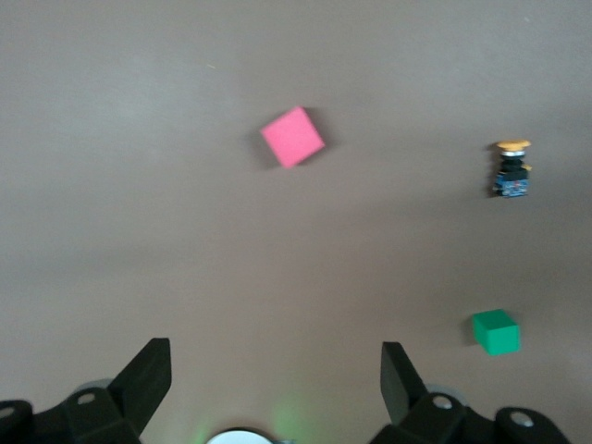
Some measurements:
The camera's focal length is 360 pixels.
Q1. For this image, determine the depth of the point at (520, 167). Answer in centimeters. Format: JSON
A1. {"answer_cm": 51.3}

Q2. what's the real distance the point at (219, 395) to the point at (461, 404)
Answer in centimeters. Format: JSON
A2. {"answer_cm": 64.1}

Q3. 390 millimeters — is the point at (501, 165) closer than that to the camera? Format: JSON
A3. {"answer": false}

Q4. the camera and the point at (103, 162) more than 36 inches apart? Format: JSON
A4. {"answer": false}

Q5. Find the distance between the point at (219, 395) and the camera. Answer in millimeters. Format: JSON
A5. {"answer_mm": 658}

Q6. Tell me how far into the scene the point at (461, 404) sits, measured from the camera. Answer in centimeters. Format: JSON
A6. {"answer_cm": 10.5}

